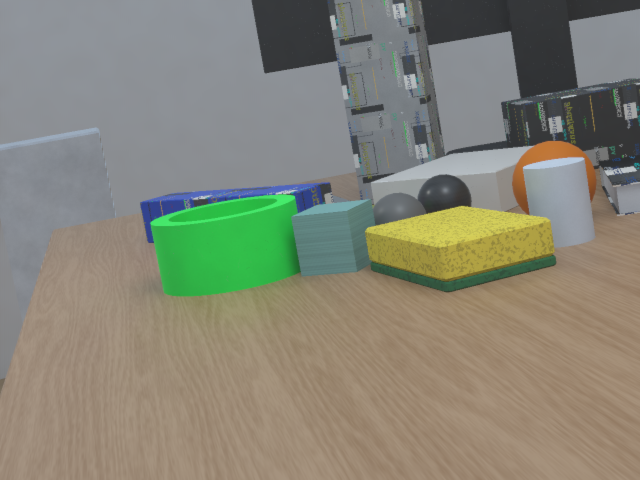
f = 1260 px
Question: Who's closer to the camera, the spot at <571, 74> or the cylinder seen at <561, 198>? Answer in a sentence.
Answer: Of the cylinder seen at <561, 198> and the spot at <571, 74>, the one nearer the lens is the cylinder seen at <561, 198>.

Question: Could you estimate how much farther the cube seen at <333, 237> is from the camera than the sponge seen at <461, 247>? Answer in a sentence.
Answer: Depth-wise, the cube seen at <333, 237> exceeds the sponge seen at <461, 247> by 11.0 cm.

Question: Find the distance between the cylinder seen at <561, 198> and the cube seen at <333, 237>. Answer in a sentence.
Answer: The vector from the cylinder seen at <561, 198> to the cube seen at <333, 237> has a length of 14.8 cm.

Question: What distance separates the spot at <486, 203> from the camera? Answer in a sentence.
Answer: In this image, the depth of the spot at <486, 203> is roughly 95.0 cm.

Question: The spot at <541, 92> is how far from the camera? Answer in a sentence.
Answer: The camera is separated from the spot at <541, 92> by 123.6 cm.

